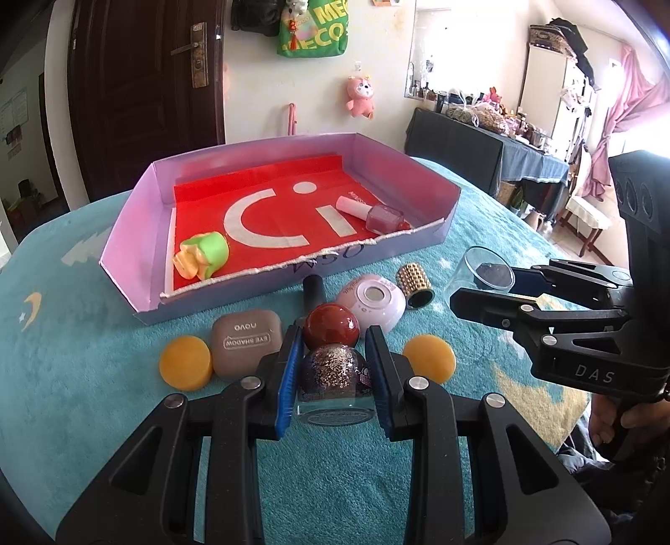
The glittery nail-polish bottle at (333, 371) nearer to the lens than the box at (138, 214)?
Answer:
Yes.
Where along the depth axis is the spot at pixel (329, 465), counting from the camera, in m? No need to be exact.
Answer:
0.11 m.
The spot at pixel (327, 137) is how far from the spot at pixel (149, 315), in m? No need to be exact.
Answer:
0.33 m.
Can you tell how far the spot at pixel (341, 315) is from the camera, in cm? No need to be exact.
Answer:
11 cm.
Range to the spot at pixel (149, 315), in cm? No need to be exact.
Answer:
15 cm.
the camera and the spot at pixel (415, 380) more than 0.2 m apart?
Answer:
No.
